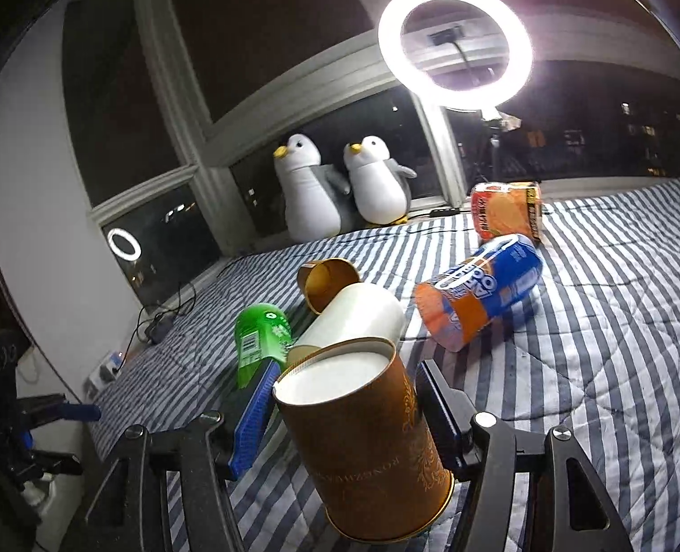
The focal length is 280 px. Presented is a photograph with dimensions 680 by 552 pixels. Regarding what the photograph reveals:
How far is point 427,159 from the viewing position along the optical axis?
605mm

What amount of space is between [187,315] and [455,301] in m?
0.616

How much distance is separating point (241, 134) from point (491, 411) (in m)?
0.856

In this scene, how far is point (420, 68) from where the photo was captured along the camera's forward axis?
1.426 ft

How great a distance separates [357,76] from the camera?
0.503 meters

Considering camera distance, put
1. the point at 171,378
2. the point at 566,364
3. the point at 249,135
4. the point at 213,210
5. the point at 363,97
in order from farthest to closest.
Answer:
1. the point at 213,210
2. the point at 249,135
3. the point at 363,97
4. the point at 171,378
5. the point at 566,364

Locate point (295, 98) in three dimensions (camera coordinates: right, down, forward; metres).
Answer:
(-0.114, -0.452, 0.587)

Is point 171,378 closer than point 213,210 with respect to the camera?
Yes

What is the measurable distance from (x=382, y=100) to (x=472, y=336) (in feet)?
1.961

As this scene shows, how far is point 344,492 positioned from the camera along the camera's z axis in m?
0.086

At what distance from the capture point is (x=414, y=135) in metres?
0.584

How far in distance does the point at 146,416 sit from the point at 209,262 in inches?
27.63

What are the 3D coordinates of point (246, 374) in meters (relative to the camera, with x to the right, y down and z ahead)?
(-0.079, 0.082, 0.213)

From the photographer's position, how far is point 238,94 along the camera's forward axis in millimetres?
662

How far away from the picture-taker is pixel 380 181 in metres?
0.574

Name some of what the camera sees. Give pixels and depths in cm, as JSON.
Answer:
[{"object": "brown cup", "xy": [363, 447], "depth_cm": 8.2}]

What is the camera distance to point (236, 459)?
0.063m

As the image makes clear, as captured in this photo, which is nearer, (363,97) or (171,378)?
(171,378)
